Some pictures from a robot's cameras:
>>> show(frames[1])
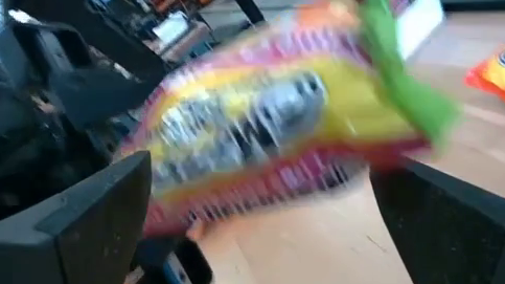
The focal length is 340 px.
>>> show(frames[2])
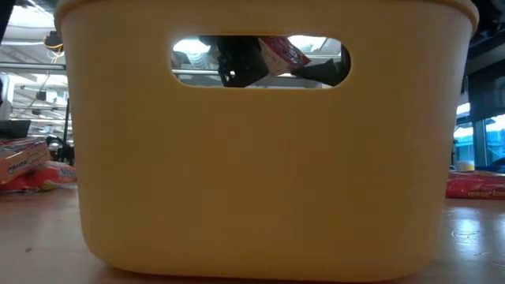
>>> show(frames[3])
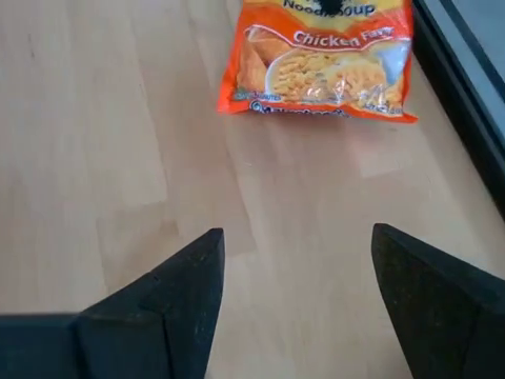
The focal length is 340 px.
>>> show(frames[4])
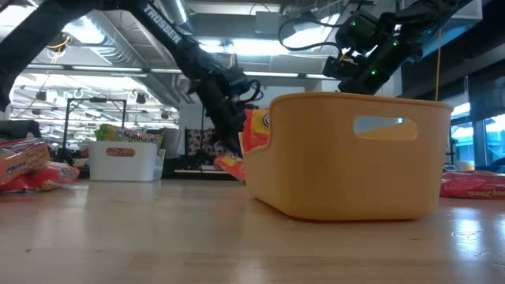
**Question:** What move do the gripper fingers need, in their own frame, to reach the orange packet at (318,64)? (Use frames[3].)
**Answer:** right 0.030 meters, up 0.053 meters, forward 0.160 meters

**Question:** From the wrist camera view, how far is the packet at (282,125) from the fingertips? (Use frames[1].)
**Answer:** 0.020 meters

